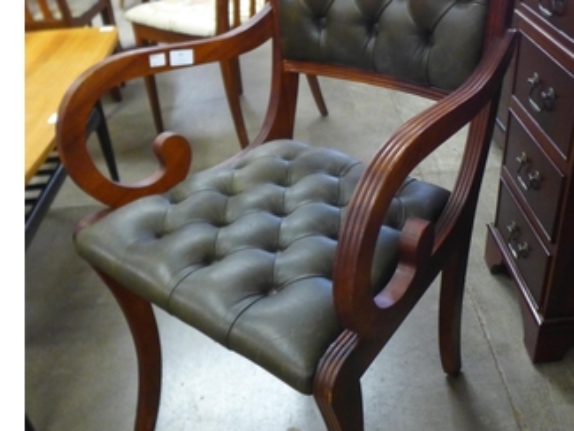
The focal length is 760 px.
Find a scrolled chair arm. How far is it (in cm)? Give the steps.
Position in the image: (385, 189)
Opposite edges: (347, 327), (509, 30)
Apparent size = √((509 - 347)² + (327 - 30)²) = 338 px
True size ≈ 39.3 cm
Distance = focal length × true size / apparent size = 760 × 39.3 / 338 = 88.4 cm
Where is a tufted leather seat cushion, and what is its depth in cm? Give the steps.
Position in the image: (253, 249)
Opposite edges: (83, 257), (437, 218)
Apparent size = √((437 - 83)² + (257 - 218)²) = 356 px
True size ≈ 47.7 cm
Distance = focal length × true size / apparent size = 760 × 47.7 / 356 = 101.8 cm
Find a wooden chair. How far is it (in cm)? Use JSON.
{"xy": [311, 205], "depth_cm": 108.5}
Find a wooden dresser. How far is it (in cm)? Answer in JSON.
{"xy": [560, 124], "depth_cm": 115.2}
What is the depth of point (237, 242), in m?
1.027
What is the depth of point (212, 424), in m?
1.265
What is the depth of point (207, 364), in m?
1.389
